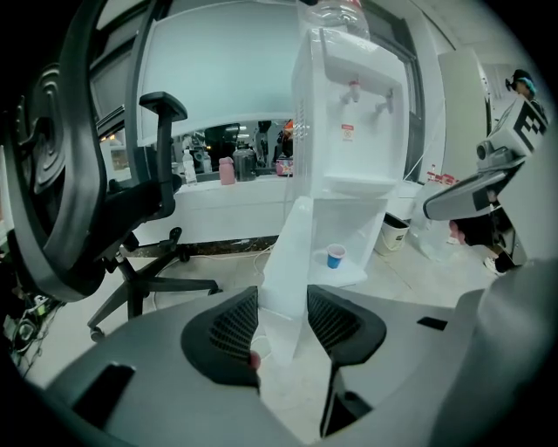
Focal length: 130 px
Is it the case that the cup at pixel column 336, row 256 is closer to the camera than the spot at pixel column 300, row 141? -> No.
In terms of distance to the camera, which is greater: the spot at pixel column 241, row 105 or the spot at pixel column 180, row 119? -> The spot at pixel column 241, row 105.
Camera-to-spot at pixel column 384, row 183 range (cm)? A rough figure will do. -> 28 centimeters.
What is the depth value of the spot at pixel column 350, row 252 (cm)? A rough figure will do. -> 53 centimeters.
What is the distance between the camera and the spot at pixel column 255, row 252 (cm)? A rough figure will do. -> 72 centimeters.
